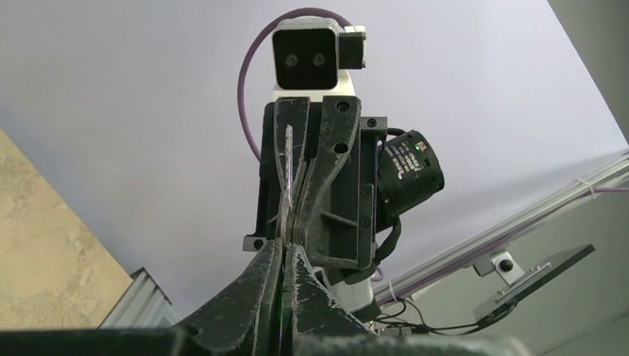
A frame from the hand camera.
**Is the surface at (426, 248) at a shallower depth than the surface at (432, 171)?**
no

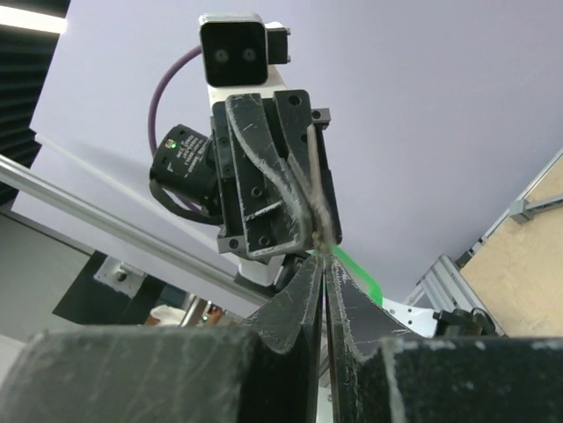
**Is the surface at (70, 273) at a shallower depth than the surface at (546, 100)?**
no

